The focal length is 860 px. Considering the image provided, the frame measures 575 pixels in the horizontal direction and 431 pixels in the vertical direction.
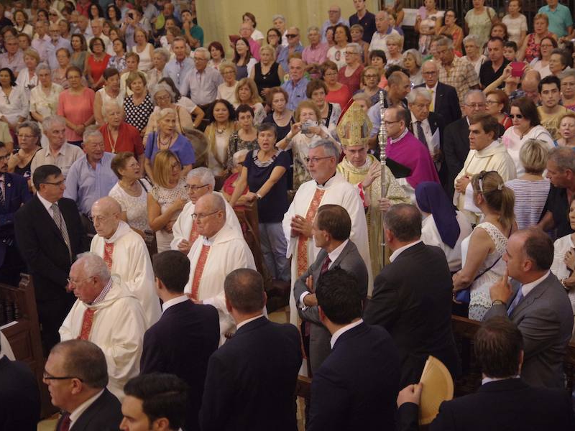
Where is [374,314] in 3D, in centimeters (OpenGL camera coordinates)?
(46, -53, -451)

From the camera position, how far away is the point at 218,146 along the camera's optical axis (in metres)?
9.42

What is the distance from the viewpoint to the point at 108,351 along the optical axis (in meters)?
5.10

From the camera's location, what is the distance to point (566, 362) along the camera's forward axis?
474 centimetres

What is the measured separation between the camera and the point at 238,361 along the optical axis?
390 centimetres

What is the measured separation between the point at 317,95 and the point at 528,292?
5.86 m

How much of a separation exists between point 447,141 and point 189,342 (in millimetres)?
4818

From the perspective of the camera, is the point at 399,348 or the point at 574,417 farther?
the point at 399,348

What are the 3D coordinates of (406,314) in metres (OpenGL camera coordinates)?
(0.63, -0.53, -4.52)

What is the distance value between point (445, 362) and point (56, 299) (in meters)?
3.57

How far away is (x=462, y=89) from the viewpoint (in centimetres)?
1076

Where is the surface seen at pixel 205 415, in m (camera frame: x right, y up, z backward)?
(-0.38, -0.92, -3.94)

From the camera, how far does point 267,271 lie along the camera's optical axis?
7.87m

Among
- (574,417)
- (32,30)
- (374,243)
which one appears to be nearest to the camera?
(574,417)

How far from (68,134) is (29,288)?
4.88m

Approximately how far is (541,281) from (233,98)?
764cm

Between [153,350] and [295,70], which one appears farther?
[295,70]

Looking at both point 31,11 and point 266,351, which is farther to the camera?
point 31,11

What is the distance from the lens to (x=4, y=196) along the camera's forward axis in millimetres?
7633

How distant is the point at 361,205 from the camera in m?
6.50

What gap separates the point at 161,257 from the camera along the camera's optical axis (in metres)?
4.81

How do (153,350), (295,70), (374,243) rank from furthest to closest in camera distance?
(295,70) > (374,243) > (153,350)

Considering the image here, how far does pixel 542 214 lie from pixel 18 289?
4.03m
